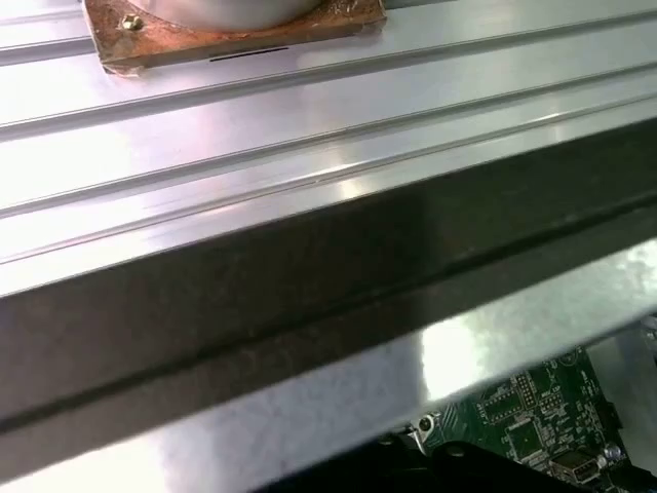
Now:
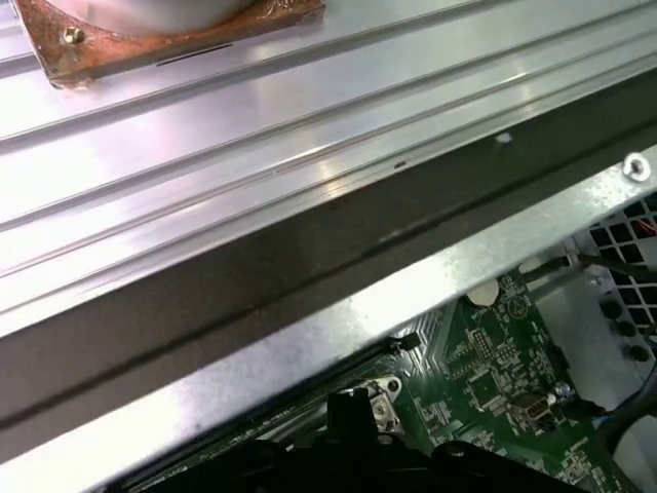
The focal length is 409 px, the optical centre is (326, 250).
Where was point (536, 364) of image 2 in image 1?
[584, 419]
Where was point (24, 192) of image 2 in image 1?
[60, 173]
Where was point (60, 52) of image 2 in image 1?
[116, 38]
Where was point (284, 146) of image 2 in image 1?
[331, 155]
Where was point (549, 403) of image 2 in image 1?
[600, 466]
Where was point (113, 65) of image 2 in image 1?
[167, 55]
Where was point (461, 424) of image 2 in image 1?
hidden
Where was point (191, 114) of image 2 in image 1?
[236, 114]
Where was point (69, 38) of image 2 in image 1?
[127, 24]
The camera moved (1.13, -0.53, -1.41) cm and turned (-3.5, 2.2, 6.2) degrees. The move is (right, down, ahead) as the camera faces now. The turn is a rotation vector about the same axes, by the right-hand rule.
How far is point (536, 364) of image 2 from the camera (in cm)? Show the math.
In image 1: (584, 419)
Lens distortion: small
Without the rotation = (584, 419) rotated by (3.5, -2.2, -6.2) degrees = (572, 360)
Disparity in x = 572 − 536 = 36 px
Pixels from centre = 572 − 326 = 246 px
Depth = (focal length × move right − pixels from centre × move ahead) ÷ disparity = (409 × 1.13 − 246 × (-1.41)) ÷ 36 = (462.17 − (-346.86)) ÷ 36 = 809.03 ÷ 36 = 22.5 cm
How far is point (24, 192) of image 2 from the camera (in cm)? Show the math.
In image 1: (60, 173)
Lens distortion: small
Without the rotation = (60, 173) rotated by (3.5, -2.2, -6.2) degrees = (25, 176)
Disparity in y = 176 − 192 = -16 px
Pixels from centre = 176 − 250 = -74 px
Depth = (focal length × move down − pixels from centre × move ahead) ÷ disparity = (409 × (-0.53) − (-74) × (-1.41)) ÷ (-16) = (-216.77 − 104.34) ÷ (-16) = -321.11 ÷ (-16) = 20.1 cm
